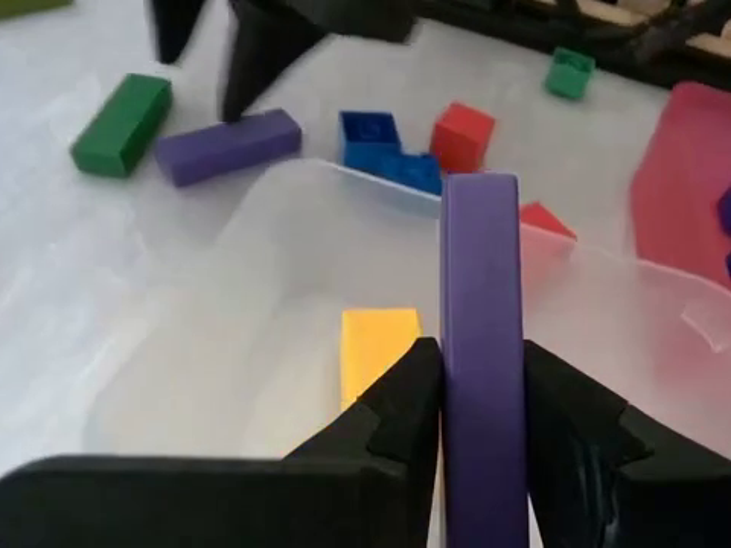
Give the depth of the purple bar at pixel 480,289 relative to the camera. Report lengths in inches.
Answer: About 3.4 in.
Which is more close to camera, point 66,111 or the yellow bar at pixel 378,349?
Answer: The yellow bar at pixel 378,349.
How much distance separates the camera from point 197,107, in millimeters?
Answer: About 314 mm.
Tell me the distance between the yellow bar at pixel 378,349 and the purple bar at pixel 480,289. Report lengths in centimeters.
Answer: About 9.5 cm.
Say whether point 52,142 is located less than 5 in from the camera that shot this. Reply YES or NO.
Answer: NO.
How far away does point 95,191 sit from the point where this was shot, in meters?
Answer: About 0.261 m.
